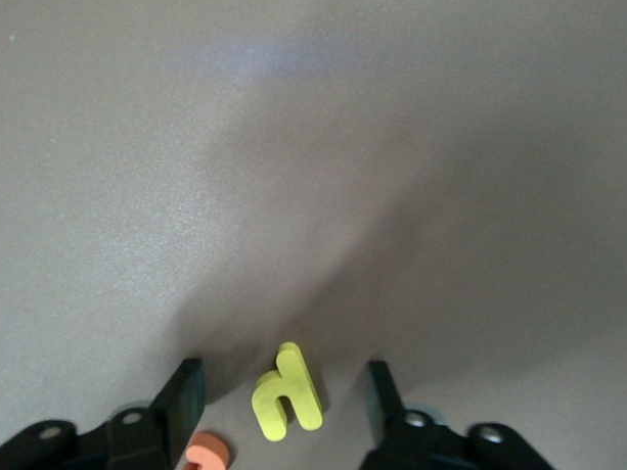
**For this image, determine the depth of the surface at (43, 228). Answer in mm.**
143 mm

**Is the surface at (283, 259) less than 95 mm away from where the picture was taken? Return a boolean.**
false

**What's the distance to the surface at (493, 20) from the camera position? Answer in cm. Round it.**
13 cm

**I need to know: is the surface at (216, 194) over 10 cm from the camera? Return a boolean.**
true

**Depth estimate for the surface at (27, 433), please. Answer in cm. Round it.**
10 cm

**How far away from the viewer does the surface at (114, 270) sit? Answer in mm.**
145 mm

